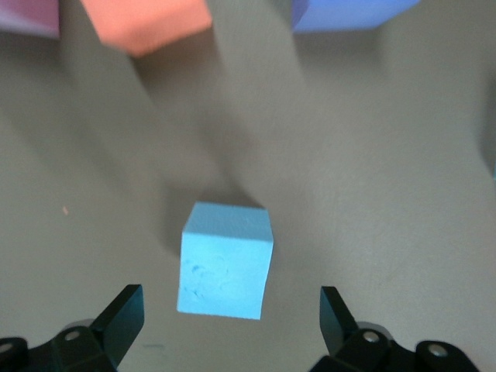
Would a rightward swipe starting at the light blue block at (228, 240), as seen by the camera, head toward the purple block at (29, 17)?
no

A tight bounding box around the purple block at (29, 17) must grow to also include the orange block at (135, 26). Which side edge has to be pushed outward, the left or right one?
right

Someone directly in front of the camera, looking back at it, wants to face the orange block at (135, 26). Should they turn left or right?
right

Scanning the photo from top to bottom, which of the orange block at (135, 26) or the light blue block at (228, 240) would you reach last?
the light blue block

